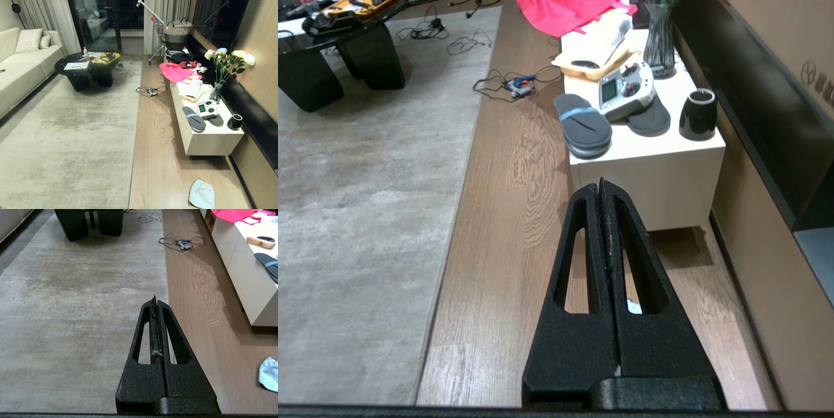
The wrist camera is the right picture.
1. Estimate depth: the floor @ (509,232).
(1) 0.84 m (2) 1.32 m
(2)
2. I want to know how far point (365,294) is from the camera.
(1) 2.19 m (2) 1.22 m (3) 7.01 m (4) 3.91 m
(2)
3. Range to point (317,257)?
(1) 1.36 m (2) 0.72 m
(1)
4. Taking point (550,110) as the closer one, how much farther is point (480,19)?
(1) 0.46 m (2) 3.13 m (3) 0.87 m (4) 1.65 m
(3)
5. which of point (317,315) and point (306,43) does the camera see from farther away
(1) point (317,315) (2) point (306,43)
(2)
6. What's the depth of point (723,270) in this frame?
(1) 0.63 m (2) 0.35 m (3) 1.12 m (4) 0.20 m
(3)
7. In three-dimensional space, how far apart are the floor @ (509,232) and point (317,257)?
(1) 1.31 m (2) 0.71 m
(2)
